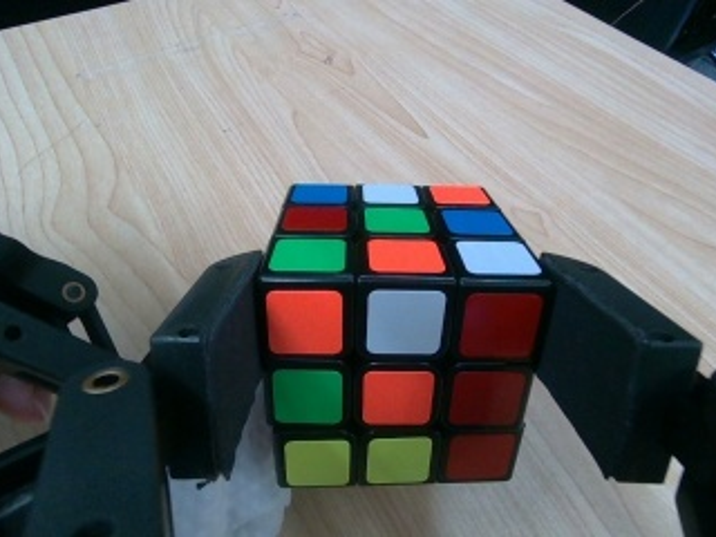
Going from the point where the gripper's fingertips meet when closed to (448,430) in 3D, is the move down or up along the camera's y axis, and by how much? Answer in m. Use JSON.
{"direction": "down", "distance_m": 0.023}

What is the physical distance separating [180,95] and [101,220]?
9.9 centimetres

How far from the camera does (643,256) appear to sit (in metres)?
0.219

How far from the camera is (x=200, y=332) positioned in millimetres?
64

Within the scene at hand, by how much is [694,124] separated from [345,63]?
209 mm

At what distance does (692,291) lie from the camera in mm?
208

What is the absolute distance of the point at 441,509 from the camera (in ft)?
0.499

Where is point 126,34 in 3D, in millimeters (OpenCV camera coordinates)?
(-152, -154, 314)

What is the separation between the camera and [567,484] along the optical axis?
0.520 feet

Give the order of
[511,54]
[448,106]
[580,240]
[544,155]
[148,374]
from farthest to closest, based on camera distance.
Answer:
[511,54] → [448,106] → [544,155] → [580,240] → [148,374]

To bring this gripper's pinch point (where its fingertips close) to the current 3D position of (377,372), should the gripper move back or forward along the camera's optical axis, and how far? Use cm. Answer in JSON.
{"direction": "back", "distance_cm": 2.3}

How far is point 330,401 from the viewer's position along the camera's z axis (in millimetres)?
92

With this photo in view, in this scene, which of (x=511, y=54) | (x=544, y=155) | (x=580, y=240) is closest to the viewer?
(x=580, y=240)

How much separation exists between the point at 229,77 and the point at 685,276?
0.262 m

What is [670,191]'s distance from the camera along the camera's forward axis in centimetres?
24.6

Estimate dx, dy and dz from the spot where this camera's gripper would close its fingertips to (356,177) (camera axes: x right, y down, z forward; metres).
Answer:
(-0.008, -0.053, 0.129)

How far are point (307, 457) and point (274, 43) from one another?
0.949 feet

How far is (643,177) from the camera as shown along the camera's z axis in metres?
0.252

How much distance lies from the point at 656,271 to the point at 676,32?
52.94 inches

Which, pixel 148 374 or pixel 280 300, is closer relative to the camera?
pixel 148 374

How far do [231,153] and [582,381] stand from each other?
21.3 cm

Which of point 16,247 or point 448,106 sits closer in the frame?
point 16,247

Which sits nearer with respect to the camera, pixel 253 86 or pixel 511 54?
pixel 253 86

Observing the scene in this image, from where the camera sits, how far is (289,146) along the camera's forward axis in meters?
0.254

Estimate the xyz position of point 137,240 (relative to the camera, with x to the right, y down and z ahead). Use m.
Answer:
(-0.097, -0.012, 0.211)

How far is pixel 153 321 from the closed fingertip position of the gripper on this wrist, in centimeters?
11.5

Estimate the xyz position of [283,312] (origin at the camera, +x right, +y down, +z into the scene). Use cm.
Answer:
(-1.3, 0.8, 8.5)
